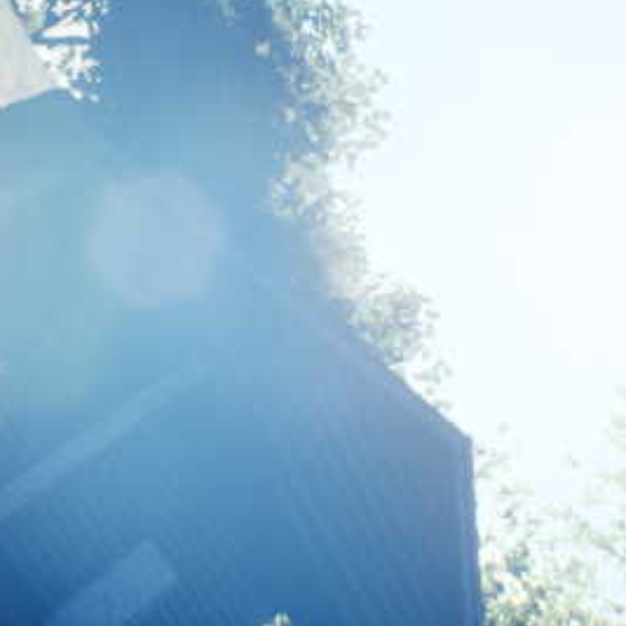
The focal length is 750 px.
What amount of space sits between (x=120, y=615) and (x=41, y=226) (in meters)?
7.01

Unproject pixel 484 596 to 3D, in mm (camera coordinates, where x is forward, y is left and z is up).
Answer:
(52884, -11155, -18467)

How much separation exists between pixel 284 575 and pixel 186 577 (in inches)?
116

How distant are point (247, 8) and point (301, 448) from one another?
4329cm

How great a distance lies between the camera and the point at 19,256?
1152cm

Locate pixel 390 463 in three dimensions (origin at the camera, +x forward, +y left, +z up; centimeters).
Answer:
(953, -92, -179)

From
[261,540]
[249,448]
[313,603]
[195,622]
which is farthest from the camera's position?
[195,622]

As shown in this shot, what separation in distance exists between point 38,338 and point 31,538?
10.2m

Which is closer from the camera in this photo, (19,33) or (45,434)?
(45,434)

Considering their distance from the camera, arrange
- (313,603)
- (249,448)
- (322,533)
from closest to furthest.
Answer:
(249,448) → (322,533) → (313,603)

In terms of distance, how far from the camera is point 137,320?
32.5 ft

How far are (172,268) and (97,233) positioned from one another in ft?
5.51

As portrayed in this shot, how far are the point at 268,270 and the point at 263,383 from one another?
1509mm

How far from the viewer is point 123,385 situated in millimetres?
12820

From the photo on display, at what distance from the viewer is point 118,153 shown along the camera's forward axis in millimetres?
6553

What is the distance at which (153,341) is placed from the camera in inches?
385

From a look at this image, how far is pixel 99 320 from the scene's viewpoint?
12.4 metres

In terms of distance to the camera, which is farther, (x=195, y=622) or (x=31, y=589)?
(x=195, y=622)

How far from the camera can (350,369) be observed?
29.4ft

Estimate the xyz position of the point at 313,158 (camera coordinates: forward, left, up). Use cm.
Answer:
(4861, 11, 1035)

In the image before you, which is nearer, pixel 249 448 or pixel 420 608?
pixel 249 448

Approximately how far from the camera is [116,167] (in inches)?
279

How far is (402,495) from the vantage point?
31.9 feet
